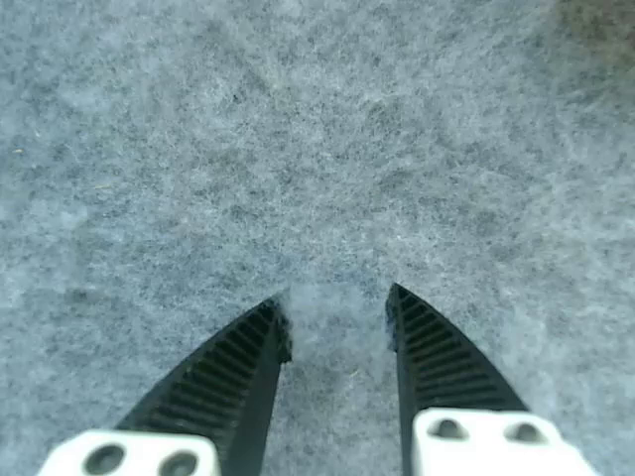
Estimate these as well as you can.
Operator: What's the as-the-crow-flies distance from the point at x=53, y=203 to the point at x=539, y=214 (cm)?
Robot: 14.4 cm
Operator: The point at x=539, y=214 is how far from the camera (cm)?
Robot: 12.9 cm
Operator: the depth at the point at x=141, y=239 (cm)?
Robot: 13.5 cm
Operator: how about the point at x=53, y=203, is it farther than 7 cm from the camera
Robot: Yes
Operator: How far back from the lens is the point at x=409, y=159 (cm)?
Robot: 13.2 cm
